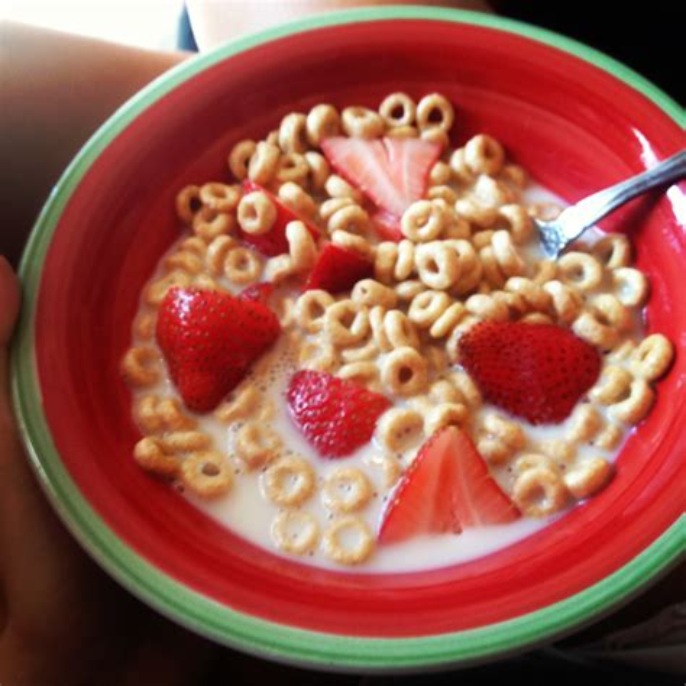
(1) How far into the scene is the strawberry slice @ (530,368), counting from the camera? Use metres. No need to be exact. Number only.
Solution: 0.34
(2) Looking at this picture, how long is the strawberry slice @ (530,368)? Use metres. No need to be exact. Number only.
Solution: 0.03
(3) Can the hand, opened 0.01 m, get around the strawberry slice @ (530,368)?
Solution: Nope.
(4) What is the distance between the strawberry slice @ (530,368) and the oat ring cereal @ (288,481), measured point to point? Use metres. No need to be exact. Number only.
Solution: 0.07
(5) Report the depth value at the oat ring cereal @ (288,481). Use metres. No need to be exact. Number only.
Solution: 0.34
